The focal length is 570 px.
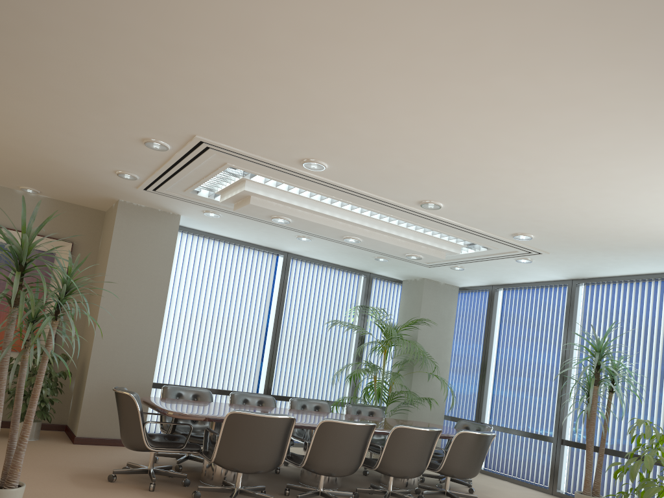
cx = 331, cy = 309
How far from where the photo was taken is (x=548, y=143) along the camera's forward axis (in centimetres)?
394

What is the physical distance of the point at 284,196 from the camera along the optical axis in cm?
590

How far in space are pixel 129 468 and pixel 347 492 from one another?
2.20 m

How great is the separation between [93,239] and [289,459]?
14.5 feet

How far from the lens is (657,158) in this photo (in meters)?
3.94

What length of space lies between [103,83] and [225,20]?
1.40m

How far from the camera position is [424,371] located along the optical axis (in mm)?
9664

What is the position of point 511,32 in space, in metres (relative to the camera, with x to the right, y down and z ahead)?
(0.87, -1.35, 2.78)

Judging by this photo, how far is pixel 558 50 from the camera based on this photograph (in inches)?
113

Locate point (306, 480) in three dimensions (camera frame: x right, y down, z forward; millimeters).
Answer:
(-284, 1886, 6332)

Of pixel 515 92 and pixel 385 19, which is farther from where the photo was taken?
pixel 515 92

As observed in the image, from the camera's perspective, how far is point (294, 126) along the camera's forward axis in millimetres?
4224

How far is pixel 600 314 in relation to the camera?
25.9 feet

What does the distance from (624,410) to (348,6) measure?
6.49 metres

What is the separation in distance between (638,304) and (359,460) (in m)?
4.46

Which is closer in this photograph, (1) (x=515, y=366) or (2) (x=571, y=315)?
(2) (x=571, y=315)

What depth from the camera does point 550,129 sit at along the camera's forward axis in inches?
147

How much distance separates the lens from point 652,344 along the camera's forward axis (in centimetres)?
722

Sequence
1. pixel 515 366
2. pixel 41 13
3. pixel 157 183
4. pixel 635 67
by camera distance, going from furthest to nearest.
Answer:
pixel 515 366
pixel 157 183
pixel 41 13
pixel 635 67

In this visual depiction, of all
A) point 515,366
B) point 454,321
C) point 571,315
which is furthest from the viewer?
point 454,321

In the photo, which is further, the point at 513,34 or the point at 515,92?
the point at 515,92

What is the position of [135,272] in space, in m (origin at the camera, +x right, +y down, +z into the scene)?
(-2.49, -0.47, 7.26)

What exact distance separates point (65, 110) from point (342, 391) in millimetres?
6398
